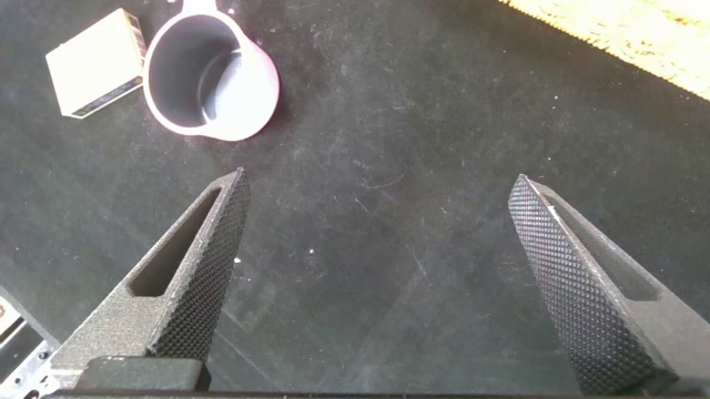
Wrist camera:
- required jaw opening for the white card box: 6.7 centimeters
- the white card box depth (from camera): 32.0 centimeters
